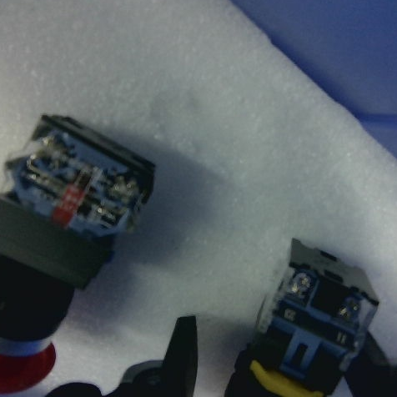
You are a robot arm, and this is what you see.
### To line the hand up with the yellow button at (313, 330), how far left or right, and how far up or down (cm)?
1.3 centimeters to the right and 1.9 centimeters up to line up with the yellow button at (313, 330).

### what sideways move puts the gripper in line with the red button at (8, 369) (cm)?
8.0 centimeters to the left, roughly.

